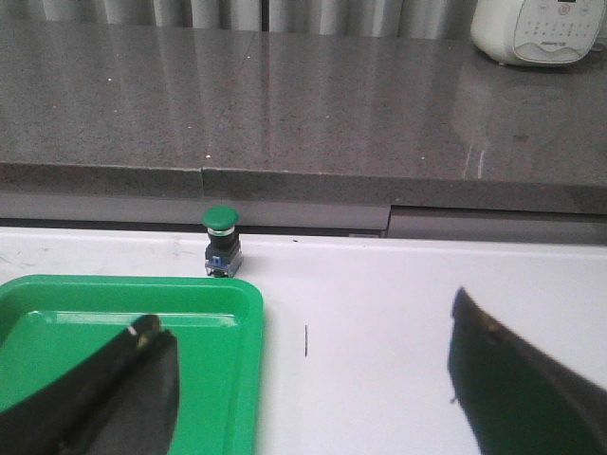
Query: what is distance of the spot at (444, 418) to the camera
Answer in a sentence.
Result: Its depth is about 390 mm.
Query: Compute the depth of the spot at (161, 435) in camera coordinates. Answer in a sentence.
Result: Its depth is about 109 mm.
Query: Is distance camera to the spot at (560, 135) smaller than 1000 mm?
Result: yes
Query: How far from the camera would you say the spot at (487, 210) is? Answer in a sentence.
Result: The depth is 575 mm.
